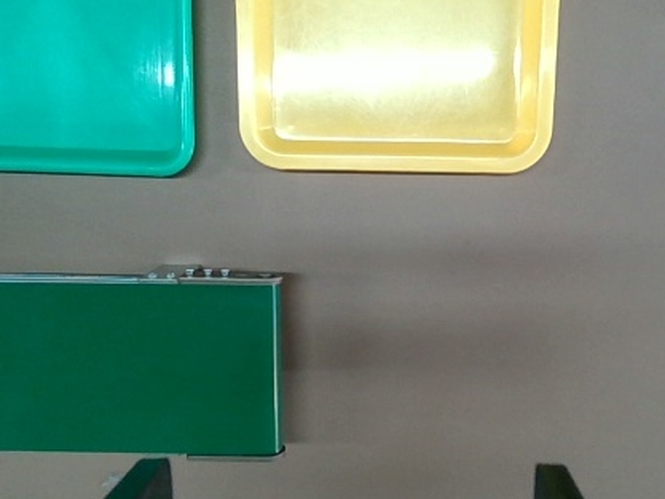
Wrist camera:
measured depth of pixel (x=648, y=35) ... 0.509 m.
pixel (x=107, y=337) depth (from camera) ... 0.529 m.
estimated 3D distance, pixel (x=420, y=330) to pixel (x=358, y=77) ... 0.236 m.
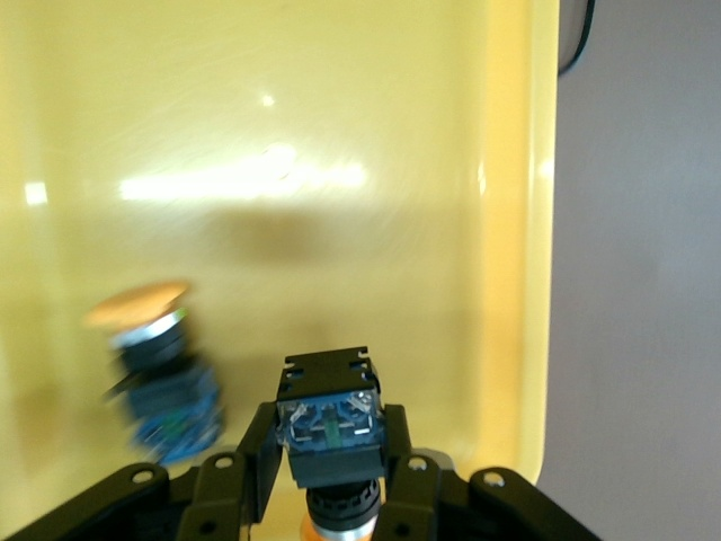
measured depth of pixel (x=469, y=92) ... 0.227 m.
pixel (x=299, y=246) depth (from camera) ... 0.221 m.
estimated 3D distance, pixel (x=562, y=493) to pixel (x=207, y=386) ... 0.231 m.
